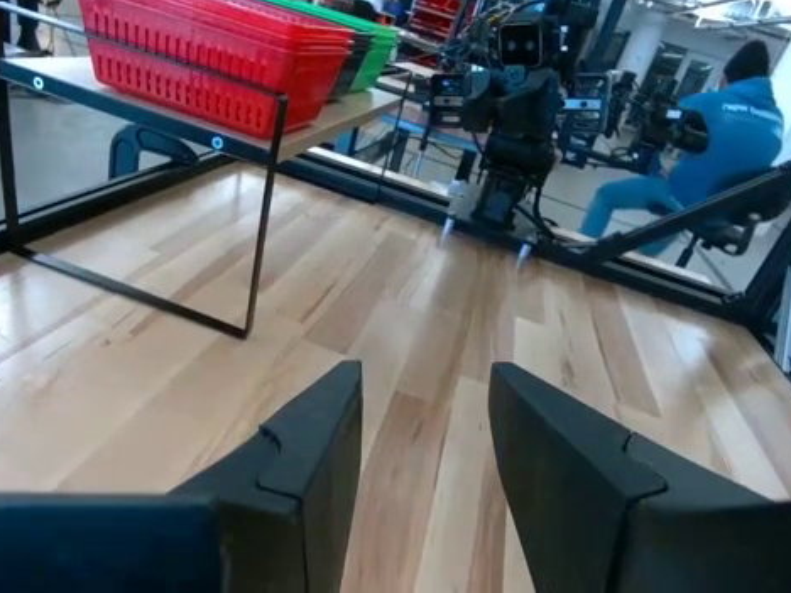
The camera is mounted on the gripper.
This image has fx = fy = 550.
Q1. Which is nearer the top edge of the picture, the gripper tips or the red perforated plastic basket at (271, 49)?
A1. The red perforated plastic basket at (271, 49).

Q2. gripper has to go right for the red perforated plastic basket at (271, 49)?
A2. nope

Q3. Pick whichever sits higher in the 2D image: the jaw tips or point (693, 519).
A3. The jaw tips.

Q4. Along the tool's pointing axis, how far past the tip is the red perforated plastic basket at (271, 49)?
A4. Approximately 240 millimeters.

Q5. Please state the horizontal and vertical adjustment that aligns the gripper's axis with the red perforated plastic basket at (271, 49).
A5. Left by 76 millimeters, up by 80 millimeters.

